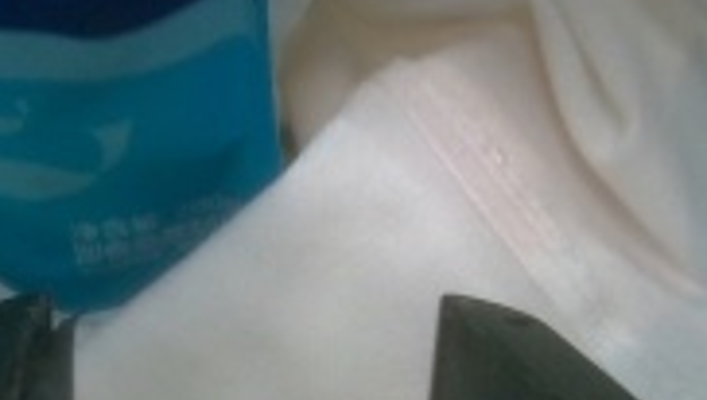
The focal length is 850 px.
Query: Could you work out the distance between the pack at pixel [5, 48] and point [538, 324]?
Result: 3.5 inches
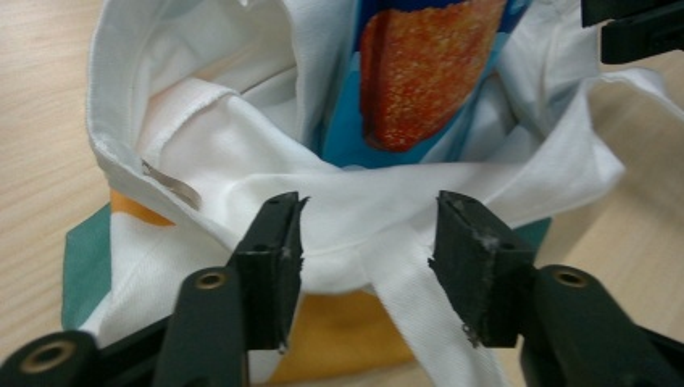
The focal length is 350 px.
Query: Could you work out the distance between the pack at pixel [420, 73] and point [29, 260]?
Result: 7.8 inches
